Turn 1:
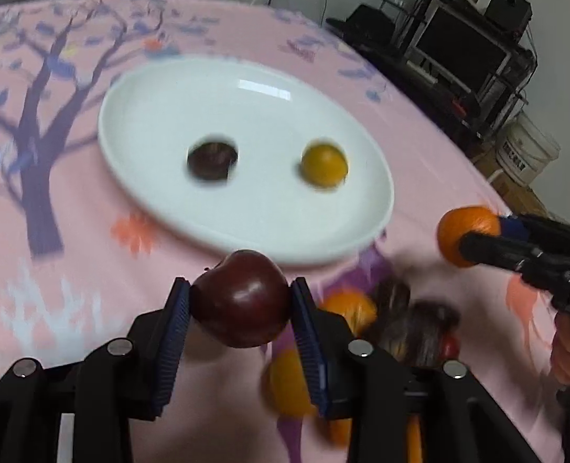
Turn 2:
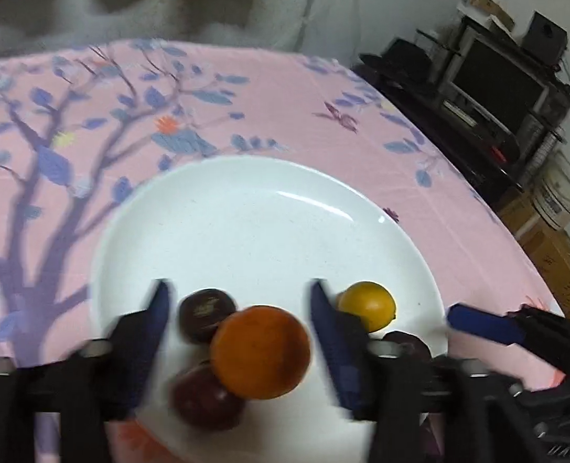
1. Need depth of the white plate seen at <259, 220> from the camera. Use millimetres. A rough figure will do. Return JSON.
{"result_mm": 267}
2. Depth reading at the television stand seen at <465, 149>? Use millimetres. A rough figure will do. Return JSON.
{"result_mm": 925}
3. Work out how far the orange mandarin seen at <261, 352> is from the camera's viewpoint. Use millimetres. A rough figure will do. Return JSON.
{"result_mm": 136}
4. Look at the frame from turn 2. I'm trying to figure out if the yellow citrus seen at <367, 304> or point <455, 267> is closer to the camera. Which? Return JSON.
{"result": "yellow citrus seen at <367, 304>"}
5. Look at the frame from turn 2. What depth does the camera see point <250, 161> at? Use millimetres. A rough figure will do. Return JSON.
{"result_mm": 278}
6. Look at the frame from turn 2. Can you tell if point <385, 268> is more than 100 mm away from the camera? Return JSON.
{"result": true}
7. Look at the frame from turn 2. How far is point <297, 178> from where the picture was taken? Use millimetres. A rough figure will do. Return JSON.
{"result_mm": 293}
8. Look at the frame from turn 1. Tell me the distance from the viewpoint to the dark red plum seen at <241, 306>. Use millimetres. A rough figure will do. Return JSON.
{"result_mm": 108}
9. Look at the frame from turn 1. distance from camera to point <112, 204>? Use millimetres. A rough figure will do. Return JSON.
{"result_mm": 191}
